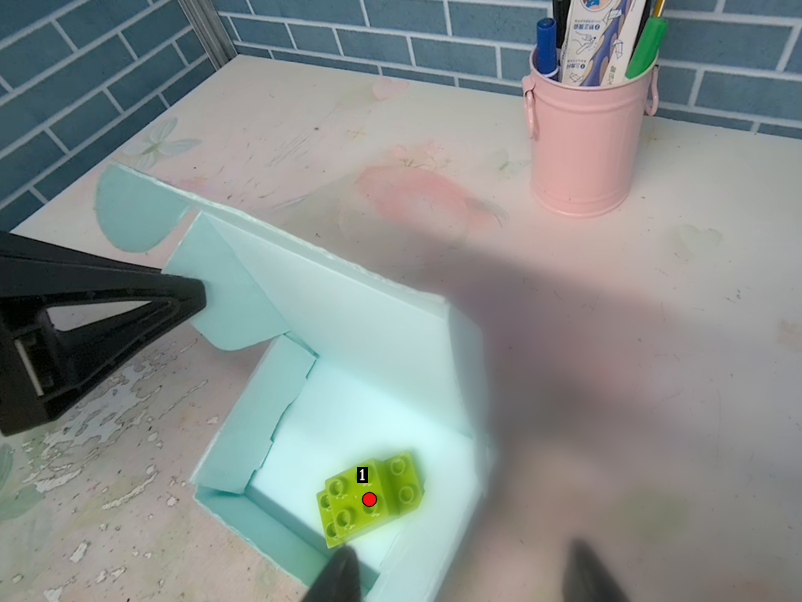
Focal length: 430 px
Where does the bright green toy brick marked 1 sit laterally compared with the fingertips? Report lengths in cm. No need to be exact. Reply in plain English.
About 5 cm left, I think.
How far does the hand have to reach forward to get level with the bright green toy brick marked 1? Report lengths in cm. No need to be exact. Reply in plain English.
Still 12 cm.
